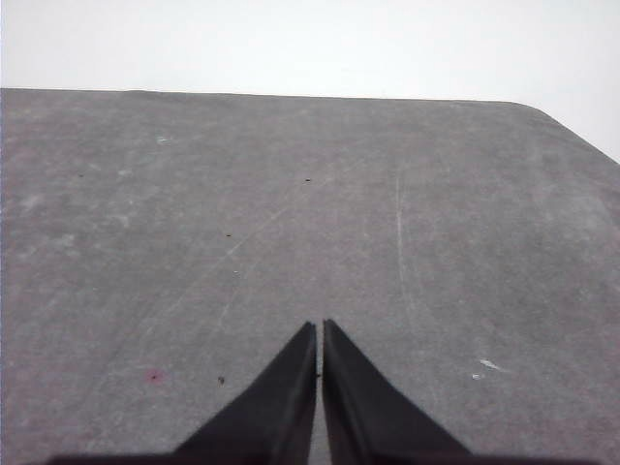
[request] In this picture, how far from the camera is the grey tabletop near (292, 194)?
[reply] 0.427 m
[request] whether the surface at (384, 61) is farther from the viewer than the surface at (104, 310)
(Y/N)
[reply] Y
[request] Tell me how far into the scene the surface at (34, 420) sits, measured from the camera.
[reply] 0.219 m
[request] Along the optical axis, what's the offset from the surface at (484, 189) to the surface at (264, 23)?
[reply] 0.174 m
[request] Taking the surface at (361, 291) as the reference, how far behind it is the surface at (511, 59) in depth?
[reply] 0.360 m
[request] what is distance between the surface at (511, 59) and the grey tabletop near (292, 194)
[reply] 0.463 m
